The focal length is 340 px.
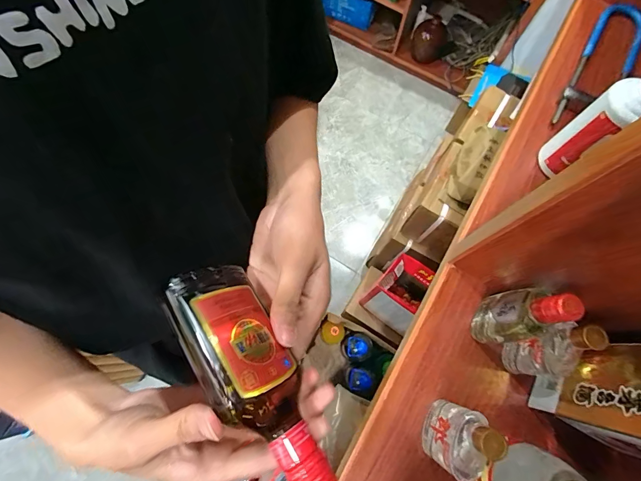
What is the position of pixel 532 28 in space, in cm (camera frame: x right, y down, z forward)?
(86.0, -86.2, 138.2)

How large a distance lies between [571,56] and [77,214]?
800 millimetres

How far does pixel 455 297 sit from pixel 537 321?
0.131 meters

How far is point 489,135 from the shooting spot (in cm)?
84.8

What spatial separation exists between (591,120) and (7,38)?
59.2 centimetres

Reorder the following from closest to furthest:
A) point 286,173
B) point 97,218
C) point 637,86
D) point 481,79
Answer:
point 97,218 < point 286,173 < point 637,86 < point 481,79

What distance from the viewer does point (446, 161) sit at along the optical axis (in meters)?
0.934

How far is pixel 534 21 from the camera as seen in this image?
54.04 inches

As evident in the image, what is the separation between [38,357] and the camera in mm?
290

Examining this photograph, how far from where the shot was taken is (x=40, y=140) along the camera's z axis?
0.536ft

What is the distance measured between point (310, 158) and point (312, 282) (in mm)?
126

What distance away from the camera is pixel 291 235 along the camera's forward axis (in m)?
0.255

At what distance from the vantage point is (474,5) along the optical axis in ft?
6.318

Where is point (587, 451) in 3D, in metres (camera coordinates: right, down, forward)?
(0.338, 0.267, 0.431)

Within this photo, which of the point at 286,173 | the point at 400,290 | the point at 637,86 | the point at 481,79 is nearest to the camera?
the point at 286,173

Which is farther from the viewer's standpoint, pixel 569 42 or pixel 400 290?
pixel 400 290

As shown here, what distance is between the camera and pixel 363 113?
1810 millimetres

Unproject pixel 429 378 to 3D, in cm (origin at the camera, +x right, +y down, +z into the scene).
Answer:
(14.3, 18.2, 44.8)

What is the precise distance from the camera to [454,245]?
51.4 centimetres

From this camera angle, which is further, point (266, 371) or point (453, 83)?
point (453, 83)

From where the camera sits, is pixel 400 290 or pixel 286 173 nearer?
pixel 286 173

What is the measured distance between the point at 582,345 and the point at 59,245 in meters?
0.464
